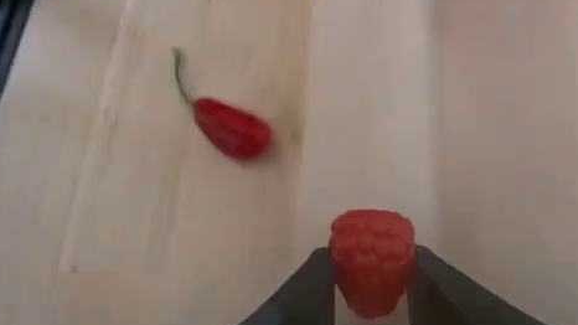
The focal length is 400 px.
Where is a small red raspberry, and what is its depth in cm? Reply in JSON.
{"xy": [372, 261], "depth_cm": 9.1}
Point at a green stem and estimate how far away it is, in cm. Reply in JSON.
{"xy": [177, 68], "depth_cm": 16.4}
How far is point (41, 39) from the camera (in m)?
0.194
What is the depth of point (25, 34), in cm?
19.8
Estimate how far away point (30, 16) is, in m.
0.202
